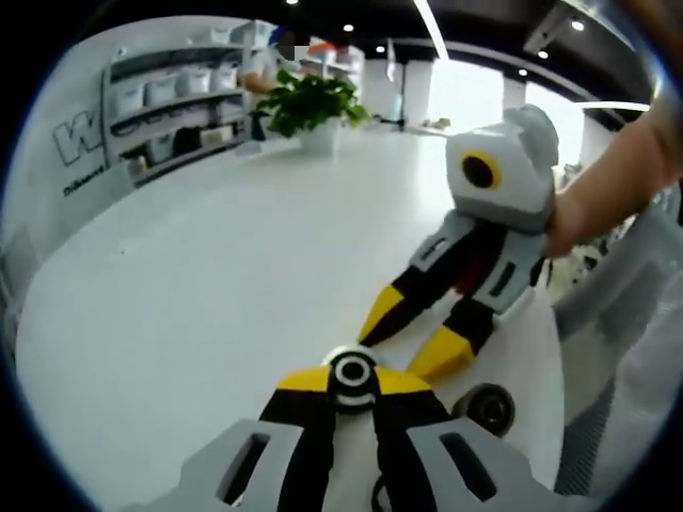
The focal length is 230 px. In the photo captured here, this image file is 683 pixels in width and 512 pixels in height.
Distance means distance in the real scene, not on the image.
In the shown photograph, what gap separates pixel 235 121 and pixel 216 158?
1884mm

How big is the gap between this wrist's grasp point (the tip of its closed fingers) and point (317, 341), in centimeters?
5.1

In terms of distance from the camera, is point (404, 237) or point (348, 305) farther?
point (404, 237)

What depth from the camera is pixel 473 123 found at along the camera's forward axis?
140.62 inches

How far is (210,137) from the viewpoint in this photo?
1.720 metres

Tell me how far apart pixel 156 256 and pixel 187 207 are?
0.586ft

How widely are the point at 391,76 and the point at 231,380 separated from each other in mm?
2198

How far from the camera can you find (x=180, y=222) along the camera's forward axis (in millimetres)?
319

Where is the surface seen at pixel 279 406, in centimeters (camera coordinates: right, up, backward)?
(-2.5, -5.3, -6.7)

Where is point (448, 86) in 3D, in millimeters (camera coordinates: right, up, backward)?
(2112, 3691, -3361)

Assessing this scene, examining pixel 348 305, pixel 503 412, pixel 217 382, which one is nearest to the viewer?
pixel 503 412

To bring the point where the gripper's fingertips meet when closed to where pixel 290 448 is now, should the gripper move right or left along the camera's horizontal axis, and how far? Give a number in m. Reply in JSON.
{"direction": "left", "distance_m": 0.019}

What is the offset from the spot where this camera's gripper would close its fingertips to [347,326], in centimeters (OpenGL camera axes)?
(-0.4, 0.8, -5.6)

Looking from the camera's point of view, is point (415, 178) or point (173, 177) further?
point (173, 177)

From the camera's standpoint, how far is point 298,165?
0.567 meters

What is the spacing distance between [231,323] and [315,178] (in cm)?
38.0

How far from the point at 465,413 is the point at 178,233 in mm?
412

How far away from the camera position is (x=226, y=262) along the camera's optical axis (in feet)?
0.756

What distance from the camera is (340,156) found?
660 millimetres

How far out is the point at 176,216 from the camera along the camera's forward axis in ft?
1.118

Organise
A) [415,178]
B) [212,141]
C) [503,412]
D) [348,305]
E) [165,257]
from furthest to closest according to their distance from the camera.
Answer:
[212,141]
[415,178]
[165,257]
[348,305]
[503,412]

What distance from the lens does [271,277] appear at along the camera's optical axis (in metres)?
0.214

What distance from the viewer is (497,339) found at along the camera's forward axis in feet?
0.509

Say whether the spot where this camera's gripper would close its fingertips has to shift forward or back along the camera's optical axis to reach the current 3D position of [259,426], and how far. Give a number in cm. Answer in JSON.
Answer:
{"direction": "back", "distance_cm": 6.2}

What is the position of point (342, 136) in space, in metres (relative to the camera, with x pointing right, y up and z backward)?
(-0.036, 0.707, -1.132)

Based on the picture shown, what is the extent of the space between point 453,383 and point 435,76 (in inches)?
214.65

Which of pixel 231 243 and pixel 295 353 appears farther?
pixel 231 243
